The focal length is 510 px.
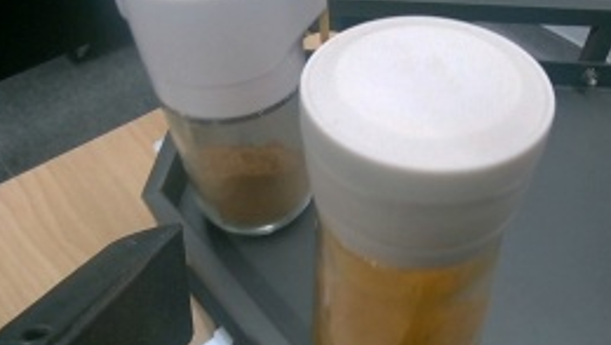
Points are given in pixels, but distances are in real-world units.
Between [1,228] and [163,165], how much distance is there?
0.242m

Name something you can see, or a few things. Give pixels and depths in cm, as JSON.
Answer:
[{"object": "brown jar", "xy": [229, 71], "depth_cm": 17.3}, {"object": "orange jar", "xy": [414, 221], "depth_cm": 10.5}, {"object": "tray floor", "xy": [600, 282], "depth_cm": 21.1}]

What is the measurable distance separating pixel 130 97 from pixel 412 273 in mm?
1496

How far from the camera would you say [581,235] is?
23.0cm

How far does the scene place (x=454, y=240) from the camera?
11.1 cm

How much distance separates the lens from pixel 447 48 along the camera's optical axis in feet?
0.381

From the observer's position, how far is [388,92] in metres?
0.107

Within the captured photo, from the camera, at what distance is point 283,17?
0.169 metres

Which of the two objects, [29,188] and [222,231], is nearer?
[222,231]

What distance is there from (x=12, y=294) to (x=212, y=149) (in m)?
0.267

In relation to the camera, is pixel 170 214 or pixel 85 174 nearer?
pixel 170 214

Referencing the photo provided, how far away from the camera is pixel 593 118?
28.5 centimetres

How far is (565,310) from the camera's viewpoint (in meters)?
0.204

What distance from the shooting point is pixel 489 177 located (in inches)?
3.79

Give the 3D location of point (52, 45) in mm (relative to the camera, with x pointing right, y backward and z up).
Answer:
(-669, -1489, 337)

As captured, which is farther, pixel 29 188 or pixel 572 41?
pixel 572 41

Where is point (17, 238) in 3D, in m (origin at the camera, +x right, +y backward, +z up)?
(-0.219, -0.418, -0.052)

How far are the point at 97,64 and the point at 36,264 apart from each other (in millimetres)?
1342
